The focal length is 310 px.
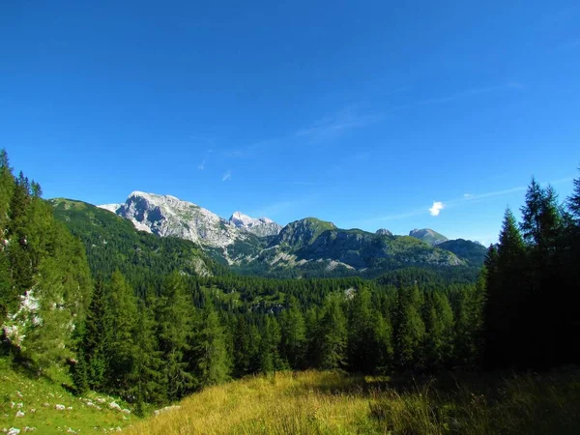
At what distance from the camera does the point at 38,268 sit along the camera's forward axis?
4062cm

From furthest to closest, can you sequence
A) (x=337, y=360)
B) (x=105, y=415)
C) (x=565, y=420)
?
(x=337, y=360)
(x=105, y=415)
(x=565, y=420)

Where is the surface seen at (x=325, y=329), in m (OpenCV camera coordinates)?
(6.46, 20.43, 57.16)

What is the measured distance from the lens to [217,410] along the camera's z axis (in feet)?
31.9

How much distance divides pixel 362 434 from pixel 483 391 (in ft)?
16.2

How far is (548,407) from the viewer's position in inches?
243

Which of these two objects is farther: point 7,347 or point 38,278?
point 38,278

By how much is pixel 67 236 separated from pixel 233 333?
148 feet

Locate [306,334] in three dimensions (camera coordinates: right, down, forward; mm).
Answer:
(4015, 27873, 74125)

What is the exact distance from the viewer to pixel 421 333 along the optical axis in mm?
56281

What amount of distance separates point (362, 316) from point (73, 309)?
5392 centimetres

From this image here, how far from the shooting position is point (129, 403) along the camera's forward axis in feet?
125

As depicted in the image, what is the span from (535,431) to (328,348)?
178 feet

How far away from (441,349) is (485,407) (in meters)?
55.8

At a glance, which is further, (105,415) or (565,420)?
(105,415)

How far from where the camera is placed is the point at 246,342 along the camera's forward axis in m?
74.8

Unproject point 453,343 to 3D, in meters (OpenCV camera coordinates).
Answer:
(28.79, 22.16, 54.88)

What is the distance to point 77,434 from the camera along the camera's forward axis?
21.2m

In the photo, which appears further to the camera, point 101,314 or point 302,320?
point 302,320

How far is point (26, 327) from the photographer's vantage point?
3195cm

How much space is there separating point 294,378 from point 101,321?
41.5m

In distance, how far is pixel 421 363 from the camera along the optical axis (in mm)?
55500

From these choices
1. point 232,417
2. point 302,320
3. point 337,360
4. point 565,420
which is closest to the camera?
point 565,420
